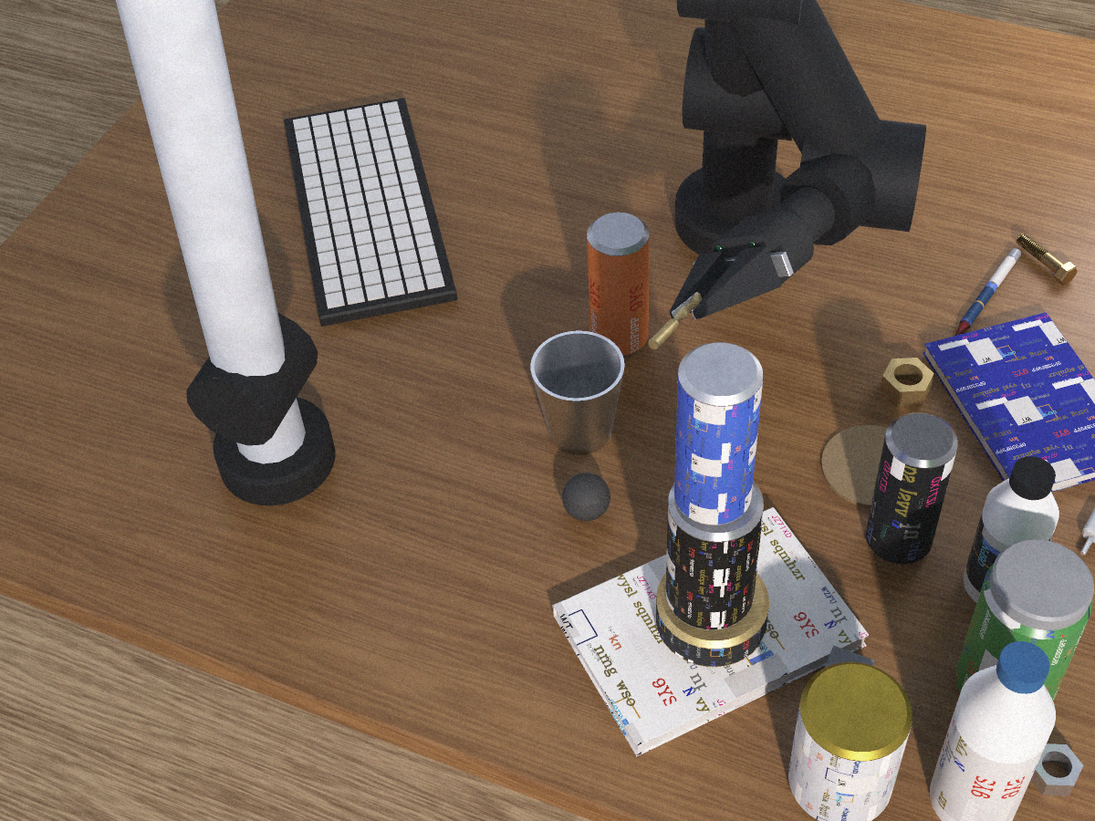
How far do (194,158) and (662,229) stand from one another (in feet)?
1.917

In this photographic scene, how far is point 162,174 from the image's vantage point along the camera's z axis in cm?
102.9

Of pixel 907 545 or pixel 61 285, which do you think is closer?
pixel 907 545

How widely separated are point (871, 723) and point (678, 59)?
2.880 ft

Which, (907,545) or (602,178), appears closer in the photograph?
(907,545)

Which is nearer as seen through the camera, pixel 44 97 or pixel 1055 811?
pixel 1055 811

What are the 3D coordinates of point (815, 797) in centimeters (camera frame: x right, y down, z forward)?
(18.6, 26.9, 104.1)

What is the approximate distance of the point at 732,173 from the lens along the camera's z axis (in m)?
1.373

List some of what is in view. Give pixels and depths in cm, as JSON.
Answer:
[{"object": "bottle", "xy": [995, 738], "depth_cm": 95.3}, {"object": "cup", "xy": [578, 377], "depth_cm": 129.7}]

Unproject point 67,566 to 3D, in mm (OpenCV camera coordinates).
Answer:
(-397, 129, 1239)

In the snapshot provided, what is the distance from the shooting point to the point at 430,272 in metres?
1.418

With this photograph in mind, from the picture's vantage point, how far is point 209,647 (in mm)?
1182

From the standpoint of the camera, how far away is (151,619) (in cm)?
120.1

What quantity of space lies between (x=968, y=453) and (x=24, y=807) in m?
1.307

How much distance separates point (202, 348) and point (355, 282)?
0.155 m

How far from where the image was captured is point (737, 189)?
4.548ft

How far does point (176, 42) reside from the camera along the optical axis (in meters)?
0.926

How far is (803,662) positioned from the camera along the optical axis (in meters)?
1.131
